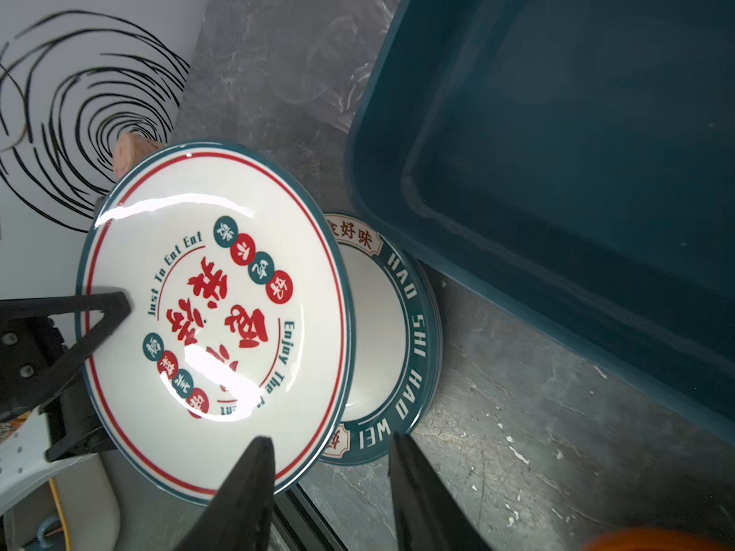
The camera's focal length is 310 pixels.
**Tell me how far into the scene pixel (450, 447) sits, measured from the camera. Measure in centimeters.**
24.7 centimetres

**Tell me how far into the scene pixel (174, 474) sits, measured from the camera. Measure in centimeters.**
18.1 centimetres

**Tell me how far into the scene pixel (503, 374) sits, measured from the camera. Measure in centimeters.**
23.2 centimetres

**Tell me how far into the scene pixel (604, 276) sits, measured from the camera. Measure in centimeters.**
20.4 centimetres

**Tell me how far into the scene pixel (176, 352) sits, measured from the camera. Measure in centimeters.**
19.3 centimetres

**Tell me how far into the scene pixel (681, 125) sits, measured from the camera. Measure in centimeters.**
19.0 centimetres

